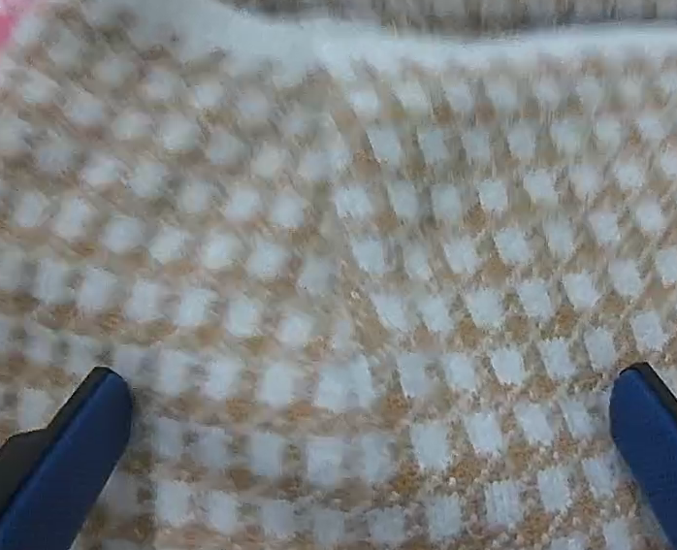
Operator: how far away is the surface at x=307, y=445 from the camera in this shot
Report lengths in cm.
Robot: 10.9 cm.
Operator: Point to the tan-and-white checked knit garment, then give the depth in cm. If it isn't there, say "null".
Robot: x=386, y=270, 12.3 cm
